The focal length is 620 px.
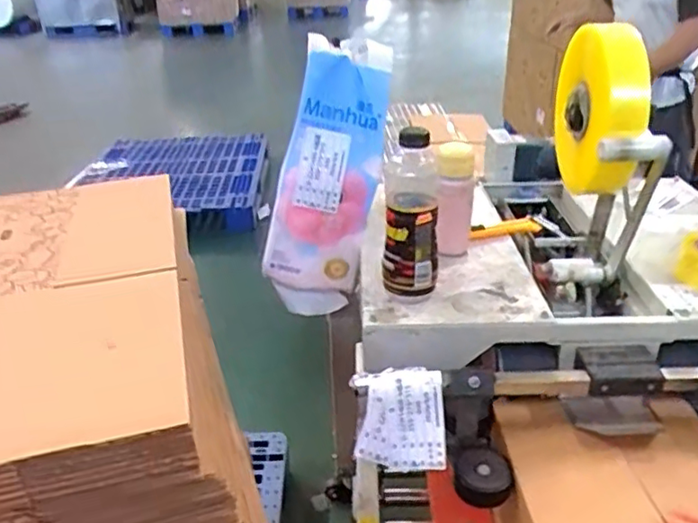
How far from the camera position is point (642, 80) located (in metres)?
0.783

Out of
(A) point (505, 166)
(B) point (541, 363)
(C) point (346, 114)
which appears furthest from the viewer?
(A) point (505, 166)

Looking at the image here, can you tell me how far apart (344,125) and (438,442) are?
1.745ft

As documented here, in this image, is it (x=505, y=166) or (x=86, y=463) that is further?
(x=505, y=166)

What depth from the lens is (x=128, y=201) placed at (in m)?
0.878

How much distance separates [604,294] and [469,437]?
12.77 inches

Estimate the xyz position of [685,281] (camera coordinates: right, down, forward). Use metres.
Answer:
(0.498, 0.030, 0.916)

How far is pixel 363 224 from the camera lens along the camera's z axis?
3.462 feet

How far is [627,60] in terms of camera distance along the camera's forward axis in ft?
2.537

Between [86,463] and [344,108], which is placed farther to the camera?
[344,108]

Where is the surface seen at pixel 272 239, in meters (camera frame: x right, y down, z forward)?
(-0.127, -0.037, 1.033)

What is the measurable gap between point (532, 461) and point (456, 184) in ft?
1.320

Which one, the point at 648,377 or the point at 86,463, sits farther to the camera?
the point at 648,377

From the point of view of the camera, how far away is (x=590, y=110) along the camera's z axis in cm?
83.8

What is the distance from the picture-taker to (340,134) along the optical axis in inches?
40.47

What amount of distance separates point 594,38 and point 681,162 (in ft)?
6.027

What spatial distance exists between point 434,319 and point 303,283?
0.303m

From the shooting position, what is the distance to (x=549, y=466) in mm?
765

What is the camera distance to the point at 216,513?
0.583 metres

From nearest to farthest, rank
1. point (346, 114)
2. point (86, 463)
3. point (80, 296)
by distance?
point (86, 463)
point (80, 296)
point (346, 114)

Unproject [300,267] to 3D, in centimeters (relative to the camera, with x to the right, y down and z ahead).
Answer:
(-8.3, 1.0, 106.5)

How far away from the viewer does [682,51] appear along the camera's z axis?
2323 mm

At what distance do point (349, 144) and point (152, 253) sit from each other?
43.1cm
